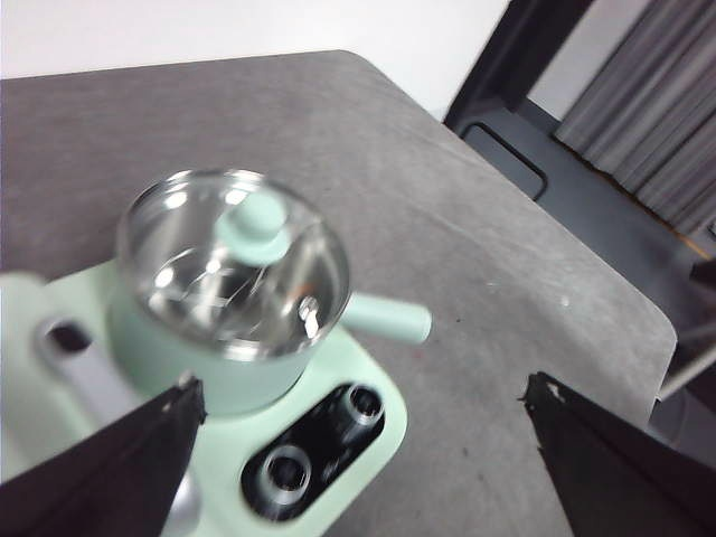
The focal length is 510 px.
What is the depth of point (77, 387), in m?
0.271
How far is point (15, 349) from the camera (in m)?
0.305
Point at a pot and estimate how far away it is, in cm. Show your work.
Location: (232, 291)
Edges: (110, 334), (341, 240)
Size in pixels = √((341 - 110)² + (334 - 240)²) = 249 px
Real size ≈ 17.2 cm
Distance = focal length × real size / size in pixels = 510 × 17.2 / 249 = 35.2 cm
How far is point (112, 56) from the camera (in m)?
0.647
